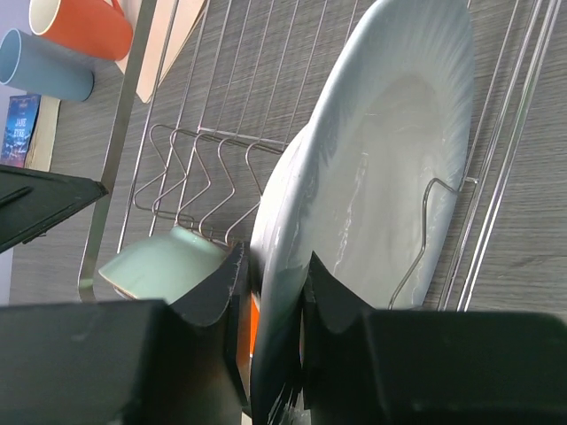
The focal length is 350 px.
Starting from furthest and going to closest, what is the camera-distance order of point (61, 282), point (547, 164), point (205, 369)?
point (61, 282), point (547, 164), point (205, 369)

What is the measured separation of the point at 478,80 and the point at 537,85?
0.037 meters

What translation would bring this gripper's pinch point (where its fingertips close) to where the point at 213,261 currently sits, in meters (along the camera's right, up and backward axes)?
(-0.056, -0.023, -0.134)

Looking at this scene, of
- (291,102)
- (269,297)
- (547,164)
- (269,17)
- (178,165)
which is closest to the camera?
(269,297)

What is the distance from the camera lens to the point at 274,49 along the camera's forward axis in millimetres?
362

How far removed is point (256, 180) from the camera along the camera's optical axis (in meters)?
0.343

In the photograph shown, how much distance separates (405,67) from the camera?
0.437 ft

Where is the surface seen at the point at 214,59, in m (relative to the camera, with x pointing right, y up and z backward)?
(-0.082, 0.179, -0.406)

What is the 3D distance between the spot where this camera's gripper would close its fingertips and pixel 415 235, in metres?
0.113

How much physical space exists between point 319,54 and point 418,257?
0.217m

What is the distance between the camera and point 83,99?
1.802ft

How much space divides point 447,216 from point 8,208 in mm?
278

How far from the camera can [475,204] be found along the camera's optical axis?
0.253 m

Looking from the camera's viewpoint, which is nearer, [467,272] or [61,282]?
[467,272]

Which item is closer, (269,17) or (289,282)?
(289,282)

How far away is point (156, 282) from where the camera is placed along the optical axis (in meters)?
0.257

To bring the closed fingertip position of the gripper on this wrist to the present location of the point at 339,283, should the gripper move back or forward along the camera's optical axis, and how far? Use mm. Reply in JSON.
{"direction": "back", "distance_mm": 51}

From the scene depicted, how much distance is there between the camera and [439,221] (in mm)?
238

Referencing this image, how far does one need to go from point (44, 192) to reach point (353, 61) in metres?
0.196

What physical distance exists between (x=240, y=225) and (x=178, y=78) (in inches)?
8.51

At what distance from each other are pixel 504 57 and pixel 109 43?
480 mm

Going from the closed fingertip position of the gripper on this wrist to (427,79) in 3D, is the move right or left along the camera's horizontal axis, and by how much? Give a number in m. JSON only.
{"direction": "right", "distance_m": 0.065}

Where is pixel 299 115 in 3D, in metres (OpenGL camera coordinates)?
(0.014, 0.095, -0.340)

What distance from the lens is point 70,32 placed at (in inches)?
17.03

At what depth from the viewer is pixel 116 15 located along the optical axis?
479mm

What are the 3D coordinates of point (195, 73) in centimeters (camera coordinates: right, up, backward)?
(-10.9, 16.9, -42.3)

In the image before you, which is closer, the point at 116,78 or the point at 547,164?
the point at 547,164
